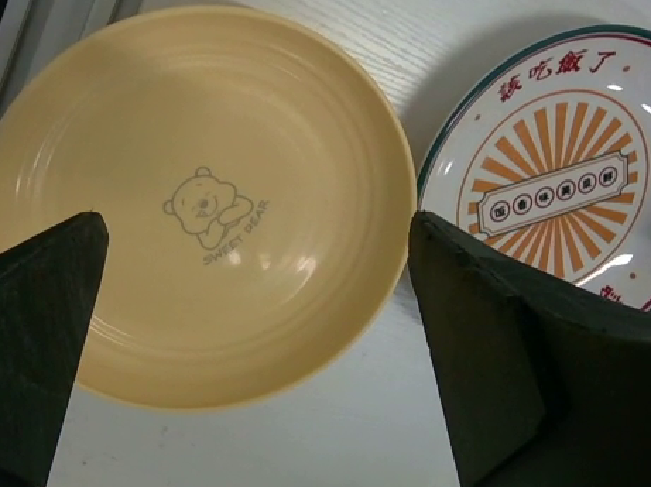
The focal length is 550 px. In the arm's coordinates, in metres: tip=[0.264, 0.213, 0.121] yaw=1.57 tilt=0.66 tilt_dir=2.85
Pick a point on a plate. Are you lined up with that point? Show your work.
Plate: pixel (240, 158)
Going straight down, the gripper lands at: (209, 136)
Error right in the picture ≈ 0.015 m
Error up in the picture ≈ -0.012 m
Picture right, in the arm's axes = (cos(yaw), sin(yaw)) = (cos(1.57), sin(1.57)) = (0.001, 1.000)
Picture up, in the arm's axes = (-sin(yaw), cos(yaw)) = (-1.000, 0.001)
Move = error right · picture right + error up · picture up = 0.015 · (0.001, 1.000) + (-0.012) · (-1.000, 0.001) = (0.012, 0.015) m
Goal = tip + move = (0.264, 0.213) + (0.012, 0.015) = (0.276, 0.228) m
Distance to move = √(0.012² + 0.015²) = 0.019 m
Lined up (within 0.02 m)? 0.019 < 0.02, so yes
